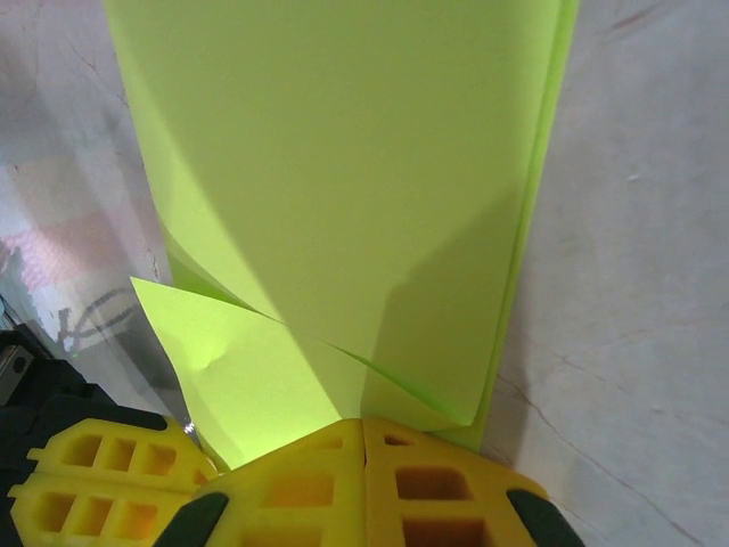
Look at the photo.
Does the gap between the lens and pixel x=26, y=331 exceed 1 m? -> no
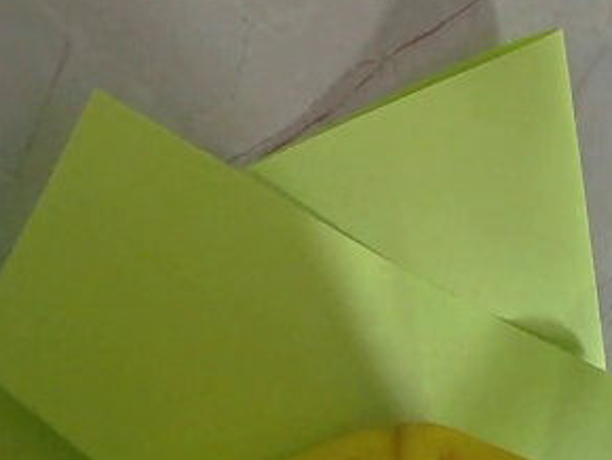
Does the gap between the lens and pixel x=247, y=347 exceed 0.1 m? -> no
